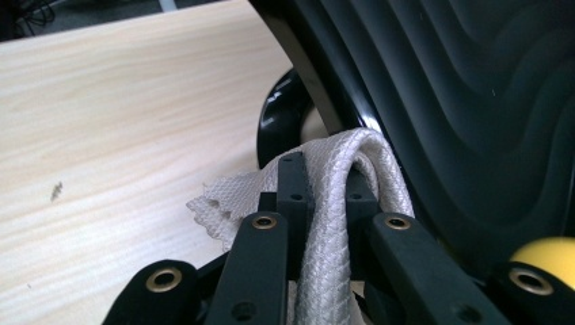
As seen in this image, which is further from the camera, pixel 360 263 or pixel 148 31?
pixel 148 31

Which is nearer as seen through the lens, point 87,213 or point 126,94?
point 87,213

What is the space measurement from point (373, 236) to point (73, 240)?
0.230 meters

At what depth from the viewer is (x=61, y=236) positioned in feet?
0.705

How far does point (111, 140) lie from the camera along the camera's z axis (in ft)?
0.865

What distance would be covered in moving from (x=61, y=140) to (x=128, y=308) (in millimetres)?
274

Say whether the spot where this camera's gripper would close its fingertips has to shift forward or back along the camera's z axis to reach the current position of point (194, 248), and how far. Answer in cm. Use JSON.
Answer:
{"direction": "forward", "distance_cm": 10.3}

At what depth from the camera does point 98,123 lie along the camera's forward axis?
0.272 m

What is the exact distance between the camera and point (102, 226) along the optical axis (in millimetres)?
221

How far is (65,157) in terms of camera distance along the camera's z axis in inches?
9.86

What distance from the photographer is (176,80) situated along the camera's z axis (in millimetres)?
309

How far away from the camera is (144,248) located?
214mm

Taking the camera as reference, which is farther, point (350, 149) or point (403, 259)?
point (350, 149)

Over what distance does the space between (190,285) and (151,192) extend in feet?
0.660

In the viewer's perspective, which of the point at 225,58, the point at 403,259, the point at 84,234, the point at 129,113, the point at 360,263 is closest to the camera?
the point at 403,259

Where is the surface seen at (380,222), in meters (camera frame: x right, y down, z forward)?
(0.023, 0.015, 0.073)

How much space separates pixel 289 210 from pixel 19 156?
284mm

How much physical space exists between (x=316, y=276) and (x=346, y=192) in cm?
2.6

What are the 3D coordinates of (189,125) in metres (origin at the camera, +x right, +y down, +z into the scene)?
(-0.092, -0.035, 0.278)

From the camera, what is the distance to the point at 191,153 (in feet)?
0.855

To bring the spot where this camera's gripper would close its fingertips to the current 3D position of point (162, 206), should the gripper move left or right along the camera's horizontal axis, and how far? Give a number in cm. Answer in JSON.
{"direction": "left", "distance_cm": 10.8}

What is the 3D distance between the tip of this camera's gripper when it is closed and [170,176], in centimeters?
17.2

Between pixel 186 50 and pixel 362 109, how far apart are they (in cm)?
29.5

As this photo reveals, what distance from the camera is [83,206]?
22.8 centimetres

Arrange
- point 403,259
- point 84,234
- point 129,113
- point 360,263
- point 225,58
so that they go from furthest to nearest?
point 225,58 → point 129,113 → point 84,234 → point 360,263 → point 403,259

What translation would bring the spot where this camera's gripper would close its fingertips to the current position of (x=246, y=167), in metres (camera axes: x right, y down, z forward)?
(-0.045, -0.004, 0.143)

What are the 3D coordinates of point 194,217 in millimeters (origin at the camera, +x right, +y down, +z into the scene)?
(-71, 42, 226)
